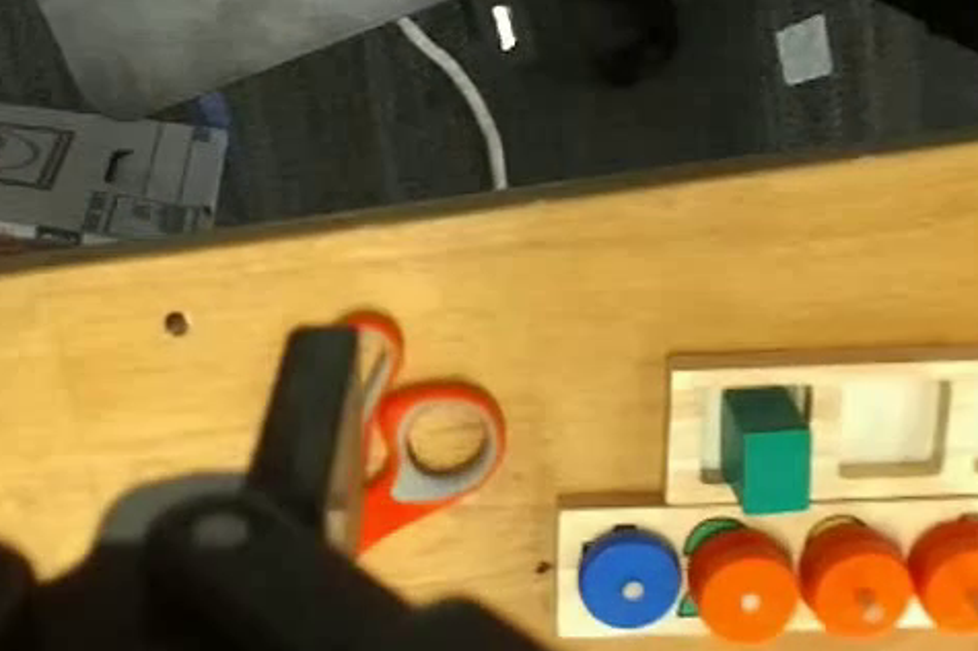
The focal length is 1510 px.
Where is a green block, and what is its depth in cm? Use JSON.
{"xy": [758, 408], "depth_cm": 53.3}
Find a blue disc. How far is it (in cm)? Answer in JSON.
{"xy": [631, 563], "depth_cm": 54.4}
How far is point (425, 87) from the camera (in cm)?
135.2
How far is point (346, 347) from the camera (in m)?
0.15
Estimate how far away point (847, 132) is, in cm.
140.2
